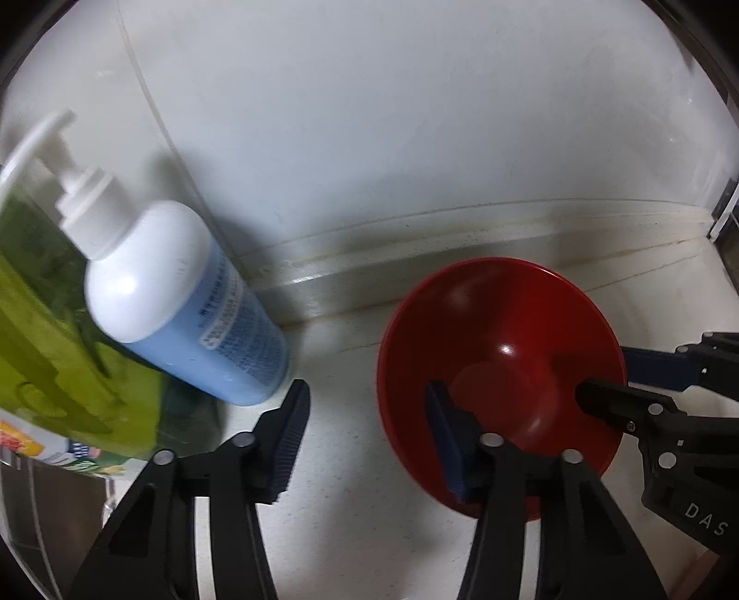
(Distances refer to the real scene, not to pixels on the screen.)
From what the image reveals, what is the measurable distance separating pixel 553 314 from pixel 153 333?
0.595 feet

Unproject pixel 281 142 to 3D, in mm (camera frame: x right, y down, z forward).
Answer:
(-37, -75, 105)

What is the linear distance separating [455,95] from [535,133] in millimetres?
55

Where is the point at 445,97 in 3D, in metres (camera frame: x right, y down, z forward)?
(0.035, -0.097, 0.097)

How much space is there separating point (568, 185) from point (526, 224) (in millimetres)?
47

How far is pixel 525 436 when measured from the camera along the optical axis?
0.13 meters

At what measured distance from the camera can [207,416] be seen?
0.484 feet

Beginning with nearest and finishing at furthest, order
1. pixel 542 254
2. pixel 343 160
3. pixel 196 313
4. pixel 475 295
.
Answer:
pixel 196 313 → pixel 343 160 → pixel 475 295 → pixel 542 254

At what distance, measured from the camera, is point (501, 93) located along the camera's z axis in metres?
0.09

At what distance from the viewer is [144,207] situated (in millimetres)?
71

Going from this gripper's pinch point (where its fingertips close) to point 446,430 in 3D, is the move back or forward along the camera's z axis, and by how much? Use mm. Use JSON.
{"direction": "back", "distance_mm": 47}

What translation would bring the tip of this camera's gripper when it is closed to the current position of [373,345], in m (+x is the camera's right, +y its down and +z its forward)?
(0.005, -0.014, 0.055)

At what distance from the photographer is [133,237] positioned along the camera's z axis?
65mm

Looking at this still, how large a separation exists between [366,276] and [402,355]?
6.8 cm

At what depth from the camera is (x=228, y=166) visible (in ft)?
0.35

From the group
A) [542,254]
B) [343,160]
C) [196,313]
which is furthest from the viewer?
[542,254]

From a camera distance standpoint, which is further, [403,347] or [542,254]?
[542,254]

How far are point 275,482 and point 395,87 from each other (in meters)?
0.15

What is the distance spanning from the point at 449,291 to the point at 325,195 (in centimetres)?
7.9

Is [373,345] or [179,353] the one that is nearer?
[179,353]

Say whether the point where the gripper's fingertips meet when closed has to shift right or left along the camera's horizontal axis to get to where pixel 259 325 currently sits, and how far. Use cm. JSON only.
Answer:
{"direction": "left", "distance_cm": 5.1}

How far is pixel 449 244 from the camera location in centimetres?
16.8

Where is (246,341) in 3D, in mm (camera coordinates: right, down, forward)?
(-54, 12, 119)

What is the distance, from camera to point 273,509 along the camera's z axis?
0.440 feet

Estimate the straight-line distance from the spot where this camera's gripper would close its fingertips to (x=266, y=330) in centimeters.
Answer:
5.7

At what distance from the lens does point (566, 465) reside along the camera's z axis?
0.06 meters

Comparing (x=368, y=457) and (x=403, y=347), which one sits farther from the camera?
(x=368, y=457)
